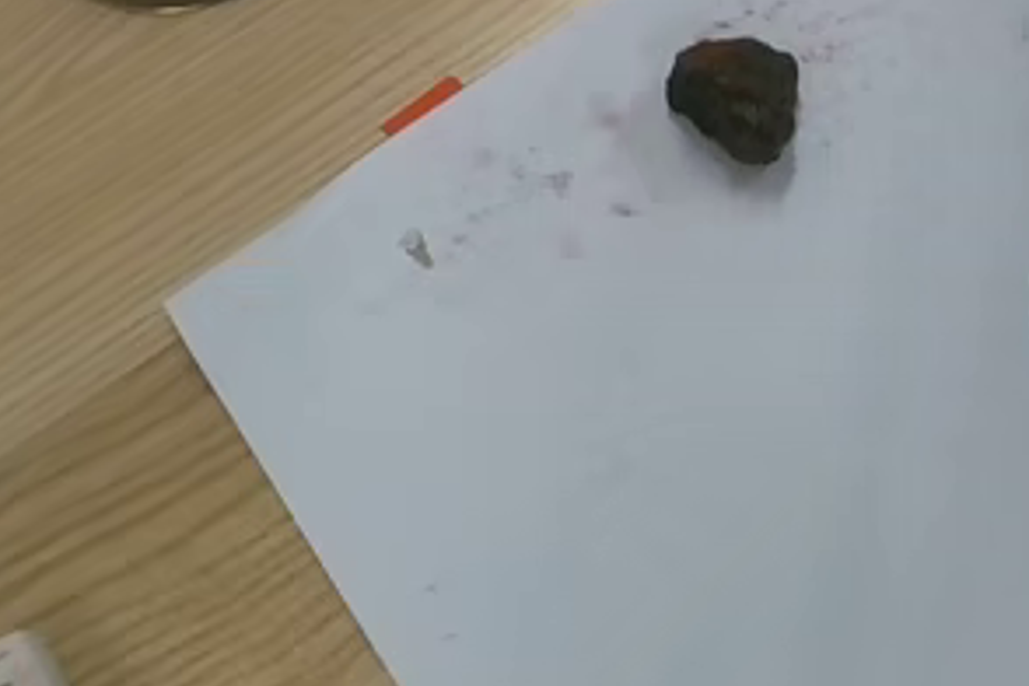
Input: Which way sideways should the dark reddish-brown mineral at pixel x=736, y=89 move so that it sits halfway across the photo horizontally?
A) left
B) right
Output: A) left
Input: Is the dark reddish-brown mineral too broad to fit between fingers with a 1 centimeter opening?
A) Yes
B) No
Output: A) Yes
